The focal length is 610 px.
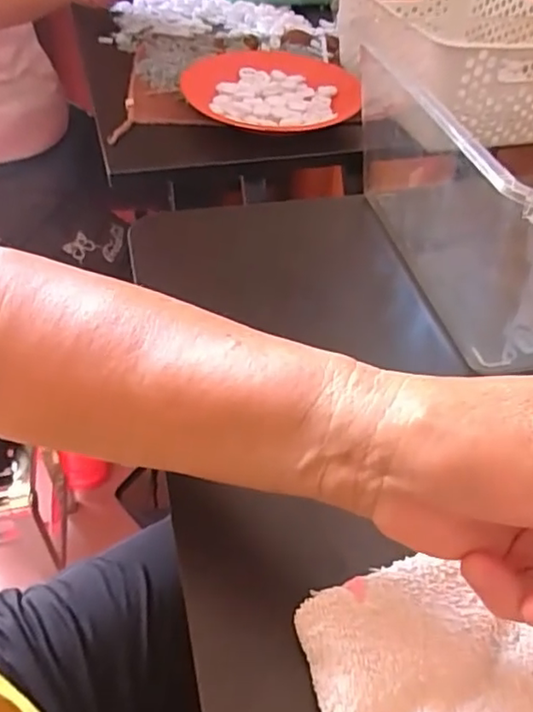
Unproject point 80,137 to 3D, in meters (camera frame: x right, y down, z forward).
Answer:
(-0.254, -0.303, 0.874)

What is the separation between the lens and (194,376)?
242 mm

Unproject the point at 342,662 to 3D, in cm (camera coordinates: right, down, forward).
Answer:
(3.1, 12.0, 24.2)

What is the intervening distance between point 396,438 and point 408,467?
0.033ft

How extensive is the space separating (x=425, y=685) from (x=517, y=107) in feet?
1.827

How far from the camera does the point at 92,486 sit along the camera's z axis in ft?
3.872

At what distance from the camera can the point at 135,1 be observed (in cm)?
93.7

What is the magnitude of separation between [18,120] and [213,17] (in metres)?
0.314

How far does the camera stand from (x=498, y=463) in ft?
0.591

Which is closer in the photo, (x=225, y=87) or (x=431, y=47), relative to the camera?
(x=431, y=47)

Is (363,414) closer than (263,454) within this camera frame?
Yes

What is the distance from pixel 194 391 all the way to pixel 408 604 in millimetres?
132

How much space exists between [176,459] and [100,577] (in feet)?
0.772

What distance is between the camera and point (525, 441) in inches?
7.09

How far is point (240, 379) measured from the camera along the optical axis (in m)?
0.232

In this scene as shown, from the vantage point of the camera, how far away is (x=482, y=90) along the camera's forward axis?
1.885ft

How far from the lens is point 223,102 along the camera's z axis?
0.662 meters

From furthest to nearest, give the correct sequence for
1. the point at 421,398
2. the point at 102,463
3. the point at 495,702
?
the point at 102,463 → the point at 495,702 → the point at 421,398

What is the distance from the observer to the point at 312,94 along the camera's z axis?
2.223ft

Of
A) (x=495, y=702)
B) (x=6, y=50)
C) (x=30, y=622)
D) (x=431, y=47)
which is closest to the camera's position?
(x=495, y=702)

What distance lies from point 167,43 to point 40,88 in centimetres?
18.2

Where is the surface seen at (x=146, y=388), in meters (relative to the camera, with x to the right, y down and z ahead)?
(-0.047, 0.013, 0.253)

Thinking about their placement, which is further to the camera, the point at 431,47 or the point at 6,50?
the point at 6,50
